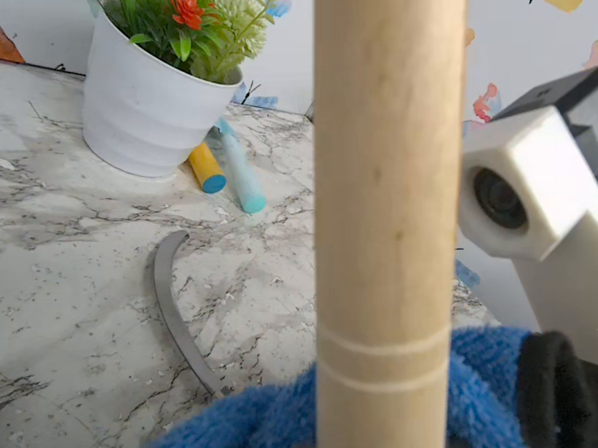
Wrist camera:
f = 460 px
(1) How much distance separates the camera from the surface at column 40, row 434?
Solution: 10.4 inches
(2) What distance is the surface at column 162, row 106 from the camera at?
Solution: 15.9 inches
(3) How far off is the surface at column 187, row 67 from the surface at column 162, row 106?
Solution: 2.1 inches
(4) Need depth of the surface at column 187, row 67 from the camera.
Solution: 17.1 inches
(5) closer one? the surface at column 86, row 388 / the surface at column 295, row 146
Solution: The surface at column 86, row 388
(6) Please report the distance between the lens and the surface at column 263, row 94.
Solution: 31.1 inches
